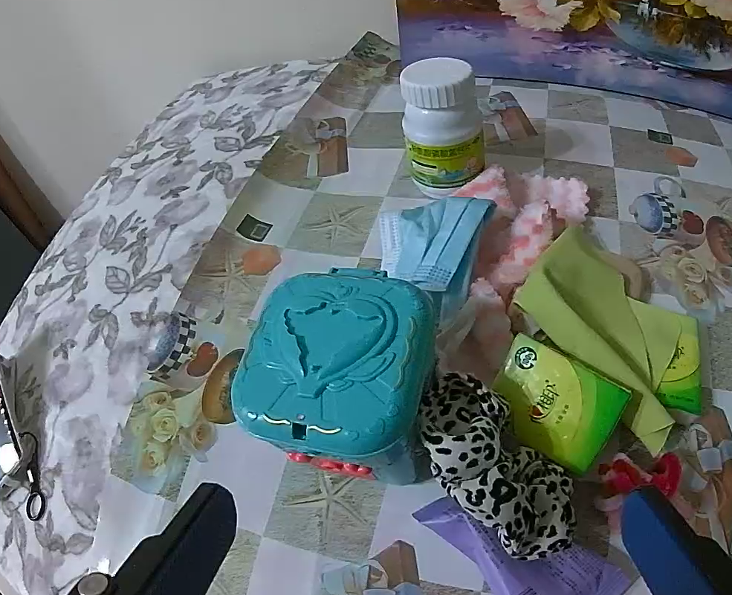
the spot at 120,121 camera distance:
81.9 cm
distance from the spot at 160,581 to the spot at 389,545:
17.2 cm
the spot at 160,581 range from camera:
6.6 cm
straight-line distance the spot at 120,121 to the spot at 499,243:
88.3 cm
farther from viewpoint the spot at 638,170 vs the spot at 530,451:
The spot at 638,170
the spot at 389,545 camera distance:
21.1 cm
